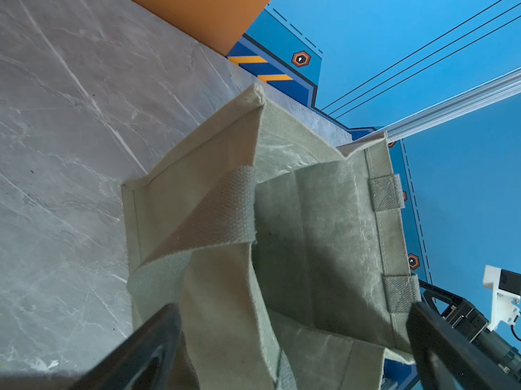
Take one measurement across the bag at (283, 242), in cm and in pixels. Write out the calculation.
True span ~ 36.2 cm
Endpoints: (128, 251), (403, 236)
Span in the image = sqrt((403 - 128)**2 + (251 - 236)**2) = 275 px
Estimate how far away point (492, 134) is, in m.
0.658
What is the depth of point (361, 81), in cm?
63.3
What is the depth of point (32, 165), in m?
0.280
